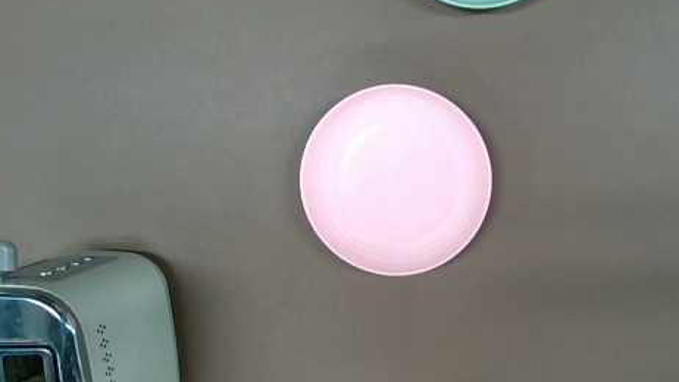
- width across the pink plate at pixel (397, 178): 19.8 centimeters
- the pink plate at pixel (397, 178) distance from lens: 61.3 centimeters
